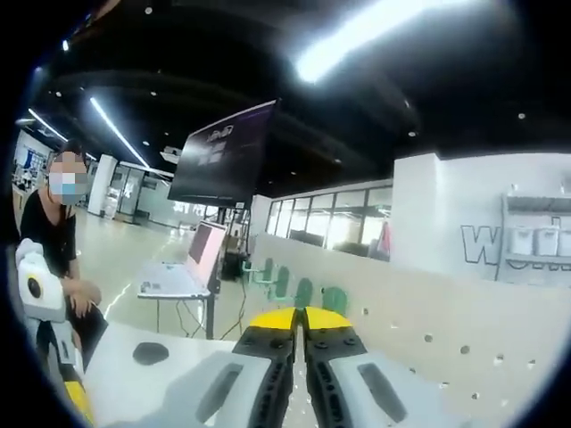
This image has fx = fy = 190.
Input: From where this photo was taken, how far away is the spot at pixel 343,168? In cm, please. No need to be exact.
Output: Around 353 cm.
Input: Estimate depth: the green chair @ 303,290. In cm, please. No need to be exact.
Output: Close to 19 cm.
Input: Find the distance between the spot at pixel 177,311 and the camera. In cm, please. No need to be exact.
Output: Approximately 177 cm.
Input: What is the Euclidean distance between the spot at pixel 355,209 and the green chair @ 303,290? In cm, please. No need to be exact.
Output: Roughly 405 cm in a straight line.
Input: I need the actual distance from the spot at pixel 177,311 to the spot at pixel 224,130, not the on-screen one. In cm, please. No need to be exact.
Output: Estimated: 223 cm.
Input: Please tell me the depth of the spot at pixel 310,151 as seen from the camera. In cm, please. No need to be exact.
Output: It's 320 cm away.
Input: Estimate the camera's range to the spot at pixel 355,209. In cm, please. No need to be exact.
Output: 402 cm from the camera.
